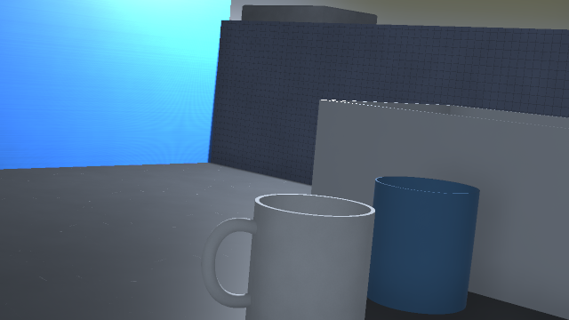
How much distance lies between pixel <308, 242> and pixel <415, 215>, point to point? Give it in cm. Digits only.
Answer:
14
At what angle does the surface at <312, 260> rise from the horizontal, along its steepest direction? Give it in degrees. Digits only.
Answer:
90
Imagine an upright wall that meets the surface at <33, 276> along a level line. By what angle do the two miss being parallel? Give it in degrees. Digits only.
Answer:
90
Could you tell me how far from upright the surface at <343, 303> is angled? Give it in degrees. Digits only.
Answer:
0
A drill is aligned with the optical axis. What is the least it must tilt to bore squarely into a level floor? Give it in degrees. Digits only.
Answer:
83
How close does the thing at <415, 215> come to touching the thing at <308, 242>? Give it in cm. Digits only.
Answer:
6
